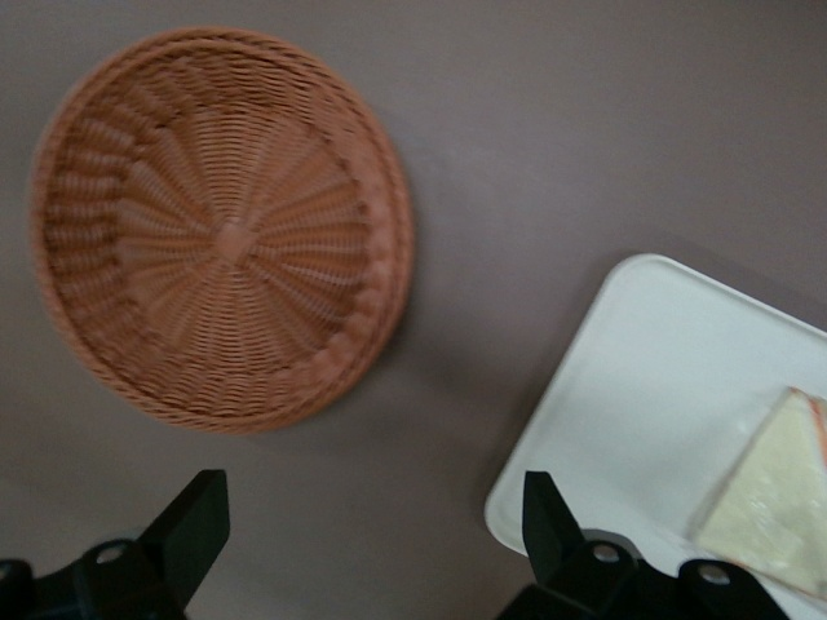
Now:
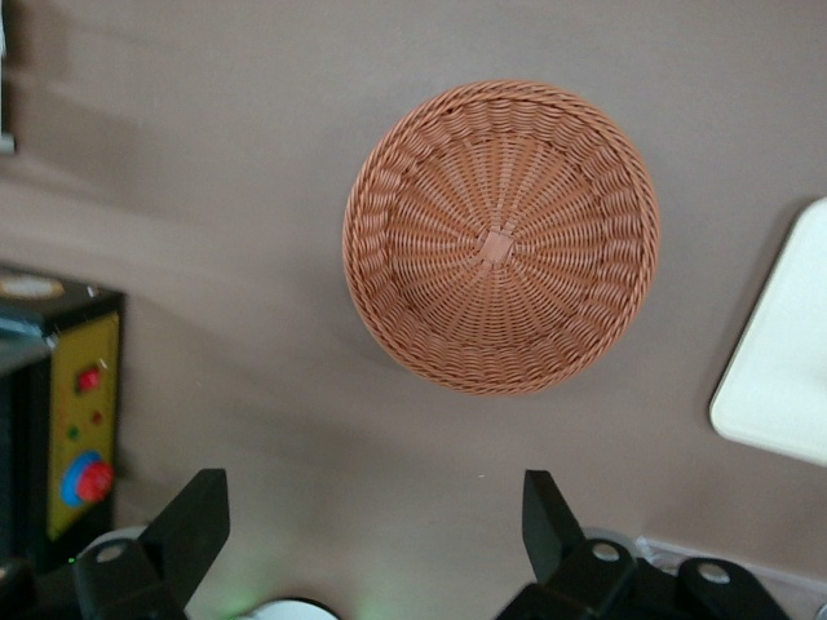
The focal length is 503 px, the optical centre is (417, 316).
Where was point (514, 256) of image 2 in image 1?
[256, 259]
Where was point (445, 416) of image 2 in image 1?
[166, 448]
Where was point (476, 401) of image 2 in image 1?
[204, 435]
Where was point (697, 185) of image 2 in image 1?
[490, 211]
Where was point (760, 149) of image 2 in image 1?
[569, 179]
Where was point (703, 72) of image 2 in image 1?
[506, 75]
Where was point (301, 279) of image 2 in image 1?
[19, 245]
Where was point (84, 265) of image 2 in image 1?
out of view
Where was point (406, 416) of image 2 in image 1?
[121, 439]
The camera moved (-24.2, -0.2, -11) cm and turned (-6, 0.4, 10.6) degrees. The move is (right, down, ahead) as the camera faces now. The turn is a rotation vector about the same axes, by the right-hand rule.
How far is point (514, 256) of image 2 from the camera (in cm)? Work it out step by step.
Same point in image 1: (256, 259)
Lens distortion: small
Without the rotation = (256, 259) rotated by (6, -0.4, -10.6) degrees = (237, 237)
Shift in x = 237 − 514 = -277 px
Pixels from centre = 237 − 417 = -180 px
Depth = (focal length × move right − pixels from centre × move ahead) ÷ shift = (503 × (-24.2) − (-180) × (-11)) ÷ (-277) = (-12172.6 − 1980) ÷ (-277) = -14152.6 ÷ (-277) = 51.1 cm
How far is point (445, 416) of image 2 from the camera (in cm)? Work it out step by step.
Same point in image 1: (166, 448)
Lens distortion: small
Without the rotation = (166, 448) rotated by (6, -0.4, -10.6) degrees = (191, 436)
Shift in x = 191 − 445 = -254 px
Pixels from centre = 191 − 417 = -226 px
Depth = (focal length × move right − pixels from centre × move ahead) ÷ shift = (503 × (-24.2) − (-226) × (-11)) ÷ (-254) = (-12172.6 − 2486) ÷ (-254) = -14658.6 ÷ (-254) = 57.7 cm
